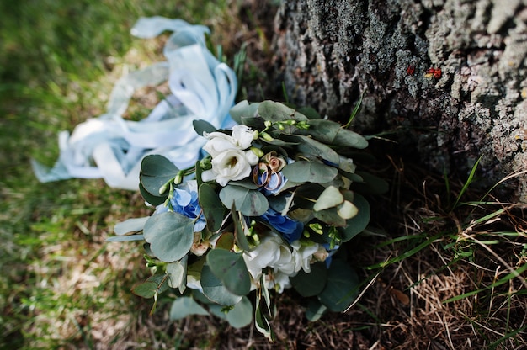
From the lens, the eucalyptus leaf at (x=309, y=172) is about 0.603 m away.
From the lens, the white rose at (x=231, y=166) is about 0.614 m away.
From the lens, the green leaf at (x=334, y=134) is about 0.641 m away.
